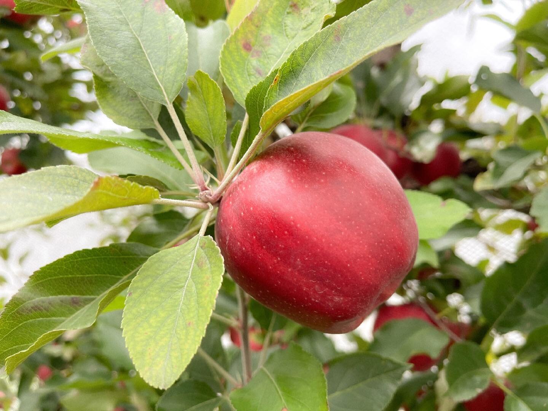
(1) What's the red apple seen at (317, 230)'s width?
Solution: 7.6 centimetres
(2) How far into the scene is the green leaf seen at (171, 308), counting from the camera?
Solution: 22.4 centimetres
